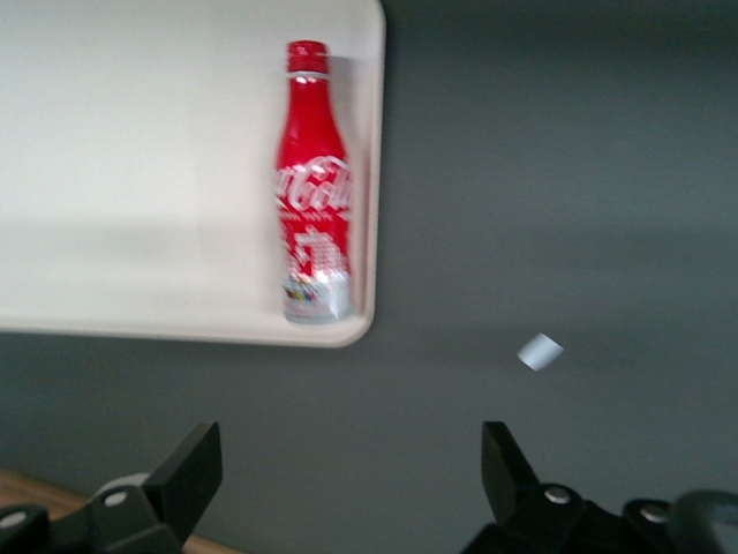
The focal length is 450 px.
From this photo, how wide is the coke bottle (inches)? Reply in plain English.
The true width of the coke bottle is 2.1in.
The length of the coke bottle is what (inches)? Reply in plain English.
Taking its longest dimension, the coke bottle measures about 7.7in.
If I'm looking through this camera, how far away is the coke bottle (inches)? Reply in plain English.
The coke bottle lies at roughly 11.8in from the camera.
